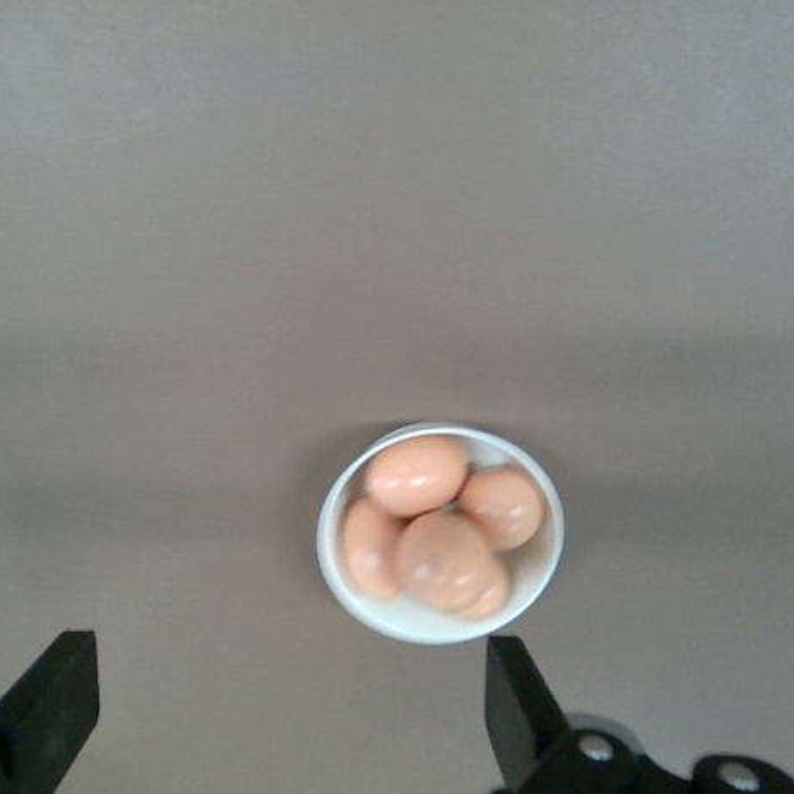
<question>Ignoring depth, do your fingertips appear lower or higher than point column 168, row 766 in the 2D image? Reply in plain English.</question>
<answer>In the 2D image, the fingertips appear higher than point column 168, row 766.</answer>
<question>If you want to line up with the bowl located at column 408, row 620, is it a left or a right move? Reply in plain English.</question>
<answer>Right.</answer>
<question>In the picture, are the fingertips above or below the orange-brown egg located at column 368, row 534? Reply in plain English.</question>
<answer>In the picture, the fingertips are below the orange-brown egg located at column 368, row 534.</answer>
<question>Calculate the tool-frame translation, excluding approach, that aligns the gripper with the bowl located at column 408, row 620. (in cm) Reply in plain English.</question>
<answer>Shift 4.7 cm to the right and 7.0 cm down.</answer>
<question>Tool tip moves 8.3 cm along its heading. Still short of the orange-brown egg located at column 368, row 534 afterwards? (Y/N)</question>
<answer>Y.</answer>
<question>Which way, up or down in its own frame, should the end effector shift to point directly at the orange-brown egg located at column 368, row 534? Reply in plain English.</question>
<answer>You'd move down.</answer>
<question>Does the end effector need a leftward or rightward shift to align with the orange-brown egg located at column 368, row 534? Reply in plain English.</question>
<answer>Right, no doubt.</answer>
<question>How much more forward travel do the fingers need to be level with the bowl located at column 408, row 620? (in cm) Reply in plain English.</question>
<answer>Something like 17.1 cm.</answer>
